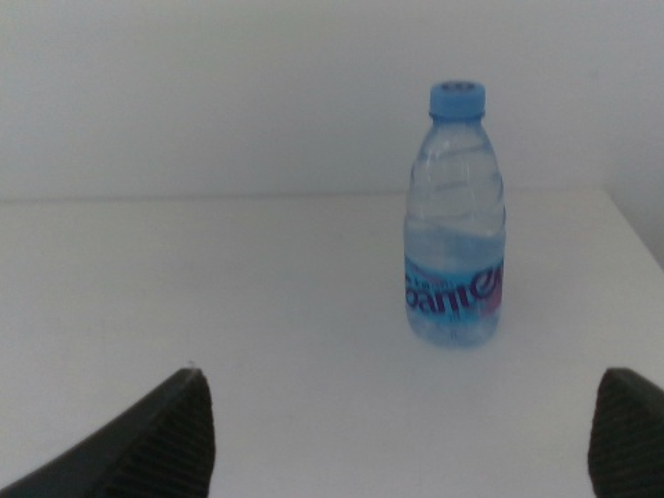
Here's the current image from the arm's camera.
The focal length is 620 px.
**Question:** Along its longest axis, how long is the bottle @ (x=454, y=223), in centimeters? Round it.
**Answer:** Based on the photo, the length of the bottle @ (x=454, y=223) is estimated at 17 centimetres.

**Question:** is the bottle @ (x=454, y=223) thinner than 4.3 centimetres across
Yes or no?
**Answer:** no

**Question:** How far from the camera would you say the bottle @ (x=454, y=223) is, in centimeters? Round it.
**Answer:** The bottle @ (x=454, y=223) appears at a camera distance of 37 centimetres.

